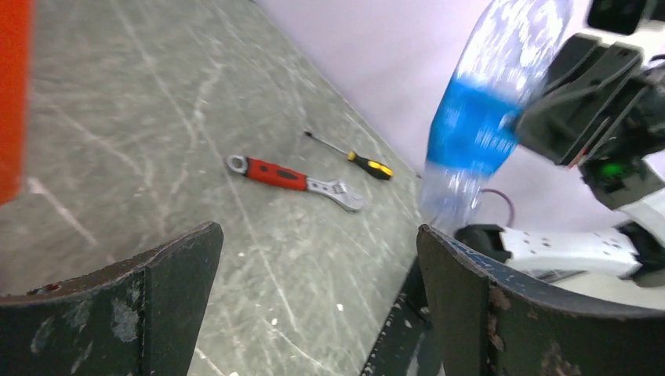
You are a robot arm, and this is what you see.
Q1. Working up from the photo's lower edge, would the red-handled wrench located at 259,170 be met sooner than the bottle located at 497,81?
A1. yes

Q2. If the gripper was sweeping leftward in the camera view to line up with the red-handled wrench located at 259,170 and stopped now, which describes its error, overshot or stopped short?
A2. stopped short

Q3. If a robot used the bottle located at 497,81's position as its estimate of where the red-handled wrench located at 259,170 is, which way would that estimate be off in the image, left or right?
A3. right

